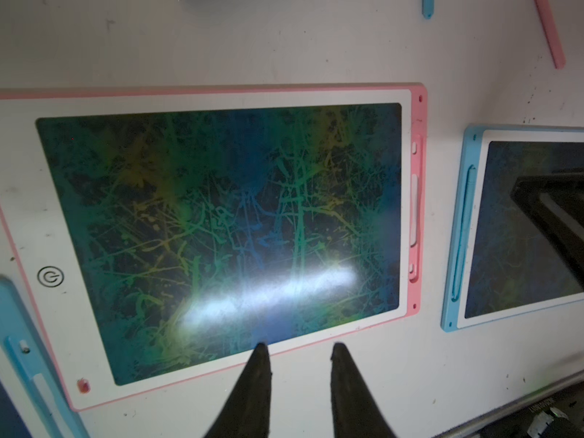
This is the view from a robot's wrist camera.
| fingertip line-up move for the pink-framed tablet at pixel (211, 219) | Left by 6.2 centimeters; up by 1.0 centimeters |
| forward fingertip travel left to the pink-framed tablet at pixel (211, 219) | 8.8 centimeters |
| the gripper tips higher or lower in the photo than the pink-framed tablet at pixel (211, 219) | Lower |
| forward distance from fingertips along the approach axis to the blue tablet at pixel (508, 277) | 14.5 centimeters |
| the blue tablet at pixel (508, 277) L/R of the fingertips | Right |
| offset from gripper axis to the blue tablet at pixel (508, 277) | Right by 22.4 centimeters; down by 8.5 centimeters |
